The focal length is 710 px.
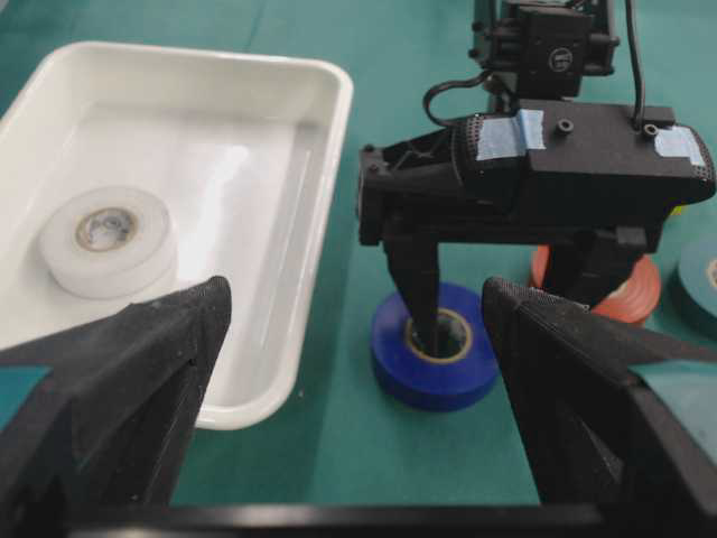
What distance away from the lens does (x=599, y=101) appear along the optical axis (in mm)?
560

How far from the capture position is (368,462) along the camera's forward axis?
14.27 inches

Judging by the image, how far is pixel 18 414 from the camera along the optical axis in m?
0.089

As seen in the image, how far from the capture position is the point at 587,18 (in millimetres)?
281

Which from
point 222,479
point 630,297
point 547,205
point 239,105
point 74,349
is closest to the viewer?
point 74,349

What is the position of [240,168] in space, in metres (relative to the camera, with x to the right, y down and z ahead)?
(-0.075, -0.067, 0.500)

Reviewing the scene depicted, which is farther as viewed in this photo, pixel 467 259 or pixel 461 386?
pixel 467 259

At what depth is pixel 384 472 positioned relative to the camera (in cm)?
35.9

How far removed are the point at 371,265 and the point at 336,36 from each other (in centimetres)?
25.4

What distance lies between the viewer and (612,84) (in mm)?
572

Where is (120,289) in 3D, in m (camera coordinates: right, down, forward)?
(-0.133, 0.015, 0.419)

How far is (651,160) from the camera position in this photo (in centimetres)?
26.4

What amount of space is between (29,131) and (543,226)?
1.156 ft

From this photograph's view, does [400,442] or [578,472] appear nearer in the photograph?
[578,472]

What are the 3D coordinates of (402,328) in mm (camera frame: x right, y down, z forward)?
(30, 36, 394)

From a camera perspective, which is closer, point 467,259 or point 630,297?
point 630,297

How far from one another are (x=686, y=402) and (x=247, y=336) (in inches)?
13.20

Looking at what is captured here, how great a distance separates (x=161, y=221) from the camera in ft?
1.427

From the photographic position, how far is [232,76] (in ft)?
1.711

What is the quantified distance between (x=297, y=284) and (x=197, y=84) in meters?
0.219

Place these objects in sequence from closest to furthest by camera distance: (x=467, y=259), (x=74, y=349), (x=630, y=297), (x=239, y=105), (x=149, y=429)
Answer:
1. (x=74, y=349)
2. (x=149, y=429)
3. (x=630, y=297)
4. (x=467, y=259)
5. (x=239, y=105)

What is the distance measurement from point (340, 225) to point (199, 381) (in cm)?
32.7

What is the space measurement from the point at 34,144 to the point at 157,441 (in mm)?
411
